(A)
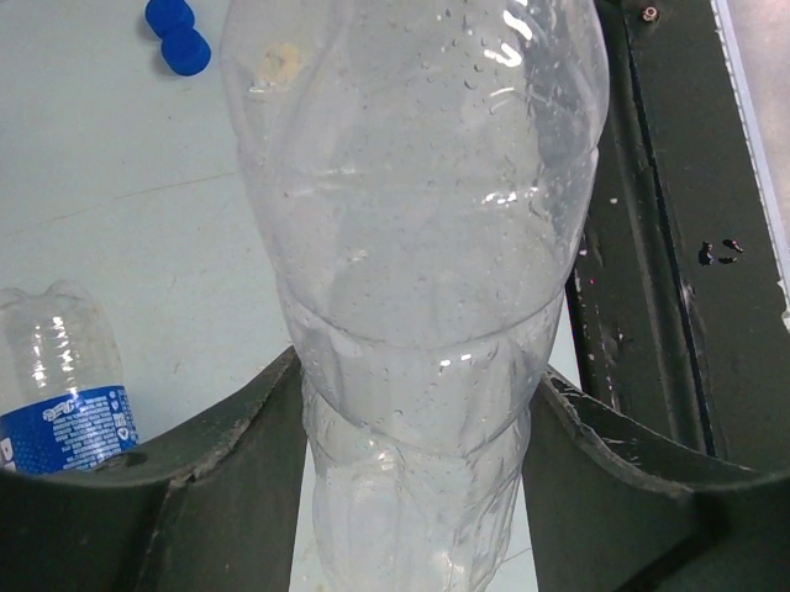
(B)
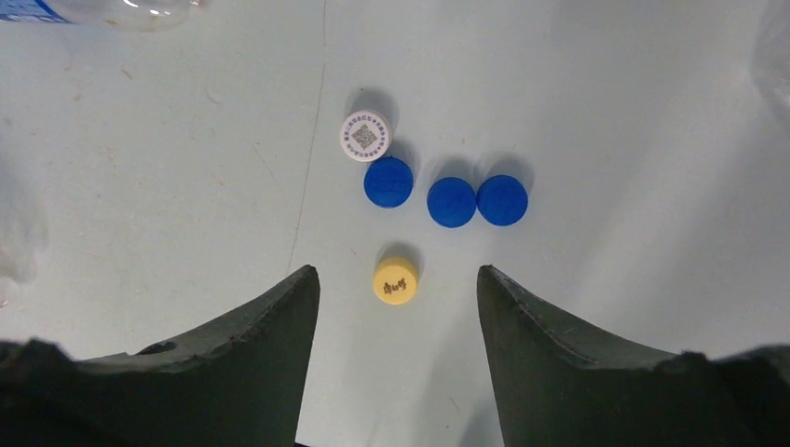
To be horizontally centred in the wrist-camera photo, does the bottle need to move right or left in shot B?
Right

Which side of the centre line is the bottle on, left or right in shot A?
Left

